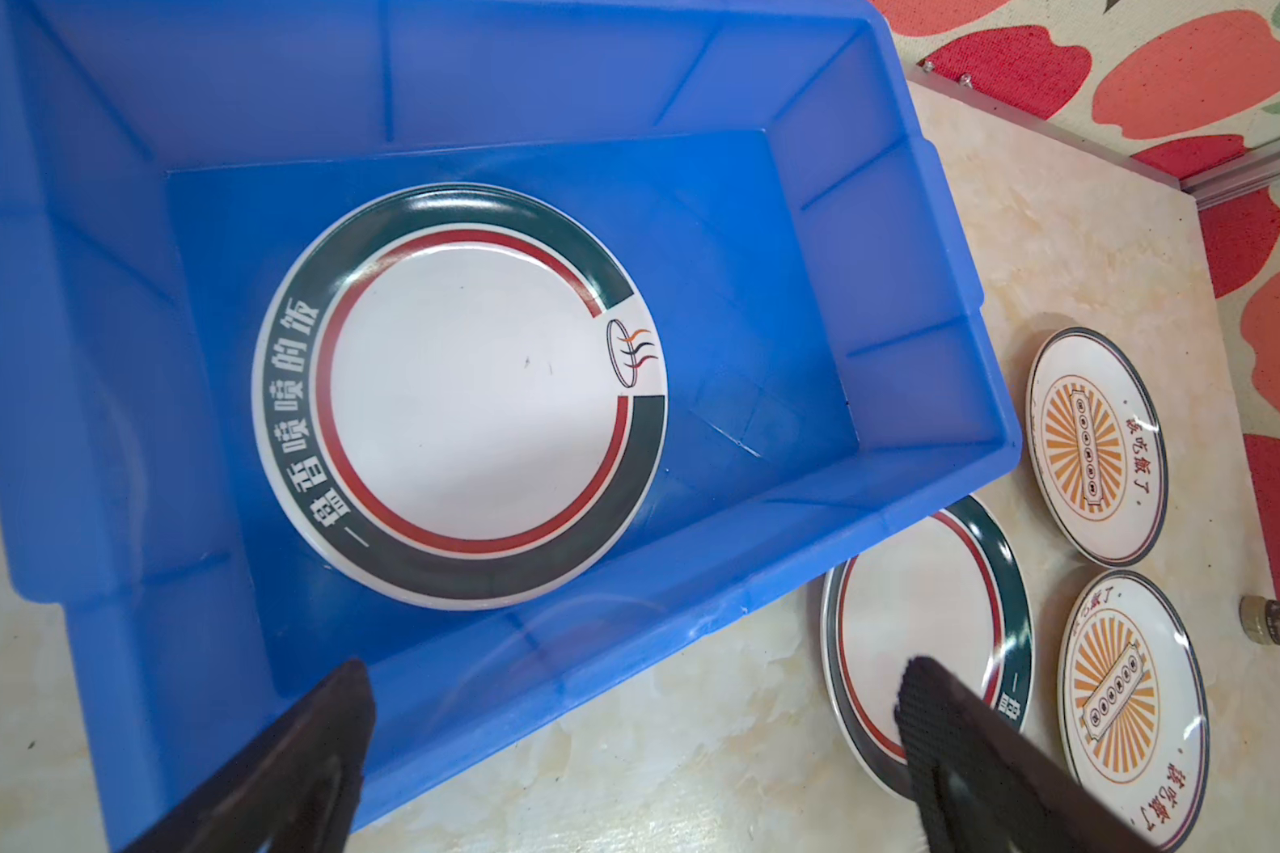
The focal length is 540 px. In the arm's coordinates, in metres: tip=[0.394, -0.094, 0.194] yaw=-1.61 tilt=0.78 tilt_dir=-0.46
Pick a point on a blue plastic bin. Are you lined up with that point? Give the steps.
Blue plastic bin: pixel (200, 98)
Spot straight below the gripper: (498, 584)
Error right in the picture: about -0.122 m
Error up in the picture: about 0.168 m
Picture right, in the arm's axes = (cos(yaw), sin(yaw)) = (cos(-1.61), sin(-1.61)) = (-0.039, -0.999)
Picture up, in the arm's axes = (-sin(yaw), cos(yaw)) = (0.999, -0.039)
Move = error right * picture right + error up * picture up = -0.122 * (-0.039, -0.999) + 0.168 * (0.999, -0.039) = (0.173, 0.115) m
Goal = tip + move = (0.394, -0.094) + (0.173, 0.115) = (0.567, 0.021) m
Length of the move = sqrt(0.173^2 + 0.115^2) = 0.208 m
Lined up (within 0.02 m)? 0.208 >= 0.02, so no
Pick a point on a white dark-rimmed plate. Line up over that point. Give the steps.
White dark-rimmed plate: pixel (458, 371)
Spot straight below the gripper: (498, 584)
Error right in the picture: about -0.021 m
Error up in the picture: about 0.087 m
Picture right, in the arm's axes = (cos(yaw), sin(yaw)) = (cos(-1.61), sin(-1.61)) = (-0.039, -0.999)
Picture up, in the arm's axes = (-sin(yaw), cos(yaw)) = (0.999, -0.039)
Move = error right * picture right + error up * picture up = -0.021 * (-0.039, -0.999) + 0.087 * (0.999, -0.039) = (0.088, 0.018) m
Goal = tip + move = (0.394, -0.094) + (0.088, 0.018) = (0.482, -0.076) m
Length of the move = sqrt(0.088^2 + 0.018^2) = 0.090 m
Lined up to begin with (within 0.02 m)? 0.090 >= 0.02, so no
